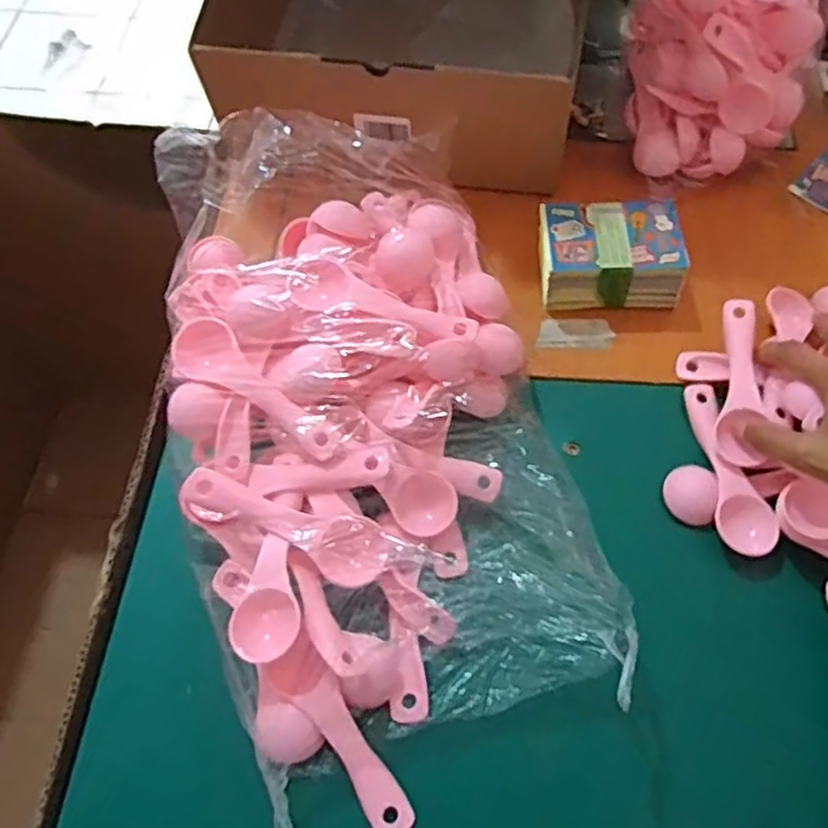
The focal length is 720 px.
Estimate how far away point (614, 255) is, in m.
0.482
